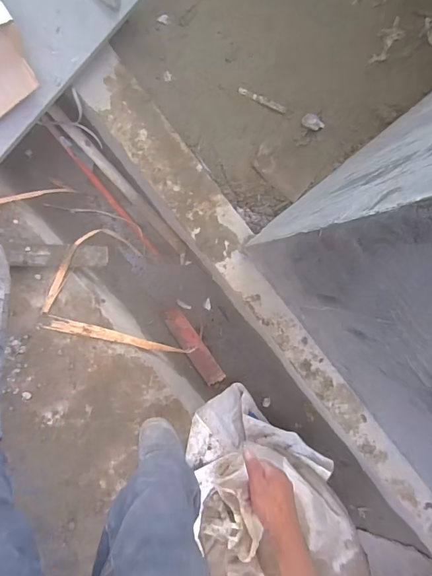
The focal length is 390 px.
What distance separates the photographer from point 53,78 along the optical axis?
91.2 cm

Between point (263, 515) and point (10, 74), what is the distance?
1.024 m

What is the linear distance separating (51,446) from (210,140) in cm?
91.7

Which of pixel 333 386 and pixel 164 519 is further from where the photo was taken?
pixel 333 386

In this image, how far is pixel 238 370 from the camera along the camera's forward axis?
128.2 centimetres

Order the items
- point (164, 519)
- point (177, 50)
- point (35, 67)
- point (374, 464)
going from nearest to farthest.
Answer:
point (164, 519) → point (35, 67) → point (177, 50) → point (374, 464)

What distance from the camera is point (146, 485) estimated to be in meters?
0.586

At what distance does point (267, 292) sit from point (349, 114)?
55.4cm

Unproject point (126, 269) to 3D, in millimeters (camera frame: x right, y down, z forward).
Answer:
(-282, -59, 1224)

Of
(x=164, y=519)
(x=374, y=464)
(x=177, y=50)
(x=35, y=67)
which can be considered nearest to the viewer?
(x=164, y=519)

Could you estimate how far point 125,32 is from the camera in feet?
3.310

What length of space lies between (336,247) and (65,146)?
3.073 feet

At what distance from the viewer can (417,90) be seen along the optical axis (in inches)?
44.11

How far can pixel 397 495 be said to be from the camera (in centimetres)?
115.0

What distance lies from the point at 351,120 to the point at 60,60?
770 millimetres

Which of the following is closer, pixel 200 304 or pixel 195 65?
pixel 195 65

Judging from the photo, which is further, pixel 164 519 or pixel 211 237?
pixel 211 237

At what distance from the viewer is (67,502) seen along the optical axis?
1.035 meters

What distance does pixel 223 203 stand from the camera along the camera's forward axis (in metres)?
1.034

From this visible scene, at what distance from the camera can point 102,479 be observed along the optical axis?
1051mm

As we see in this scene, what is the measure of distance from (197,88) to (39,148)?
0.493 metres

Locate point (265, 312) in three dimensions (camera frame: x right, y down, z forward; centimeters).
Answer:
(13.6, 6.7, 105.7)

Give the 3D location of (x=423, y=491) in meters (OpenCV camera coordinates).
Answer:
(0.625, 0.613, 1.173)
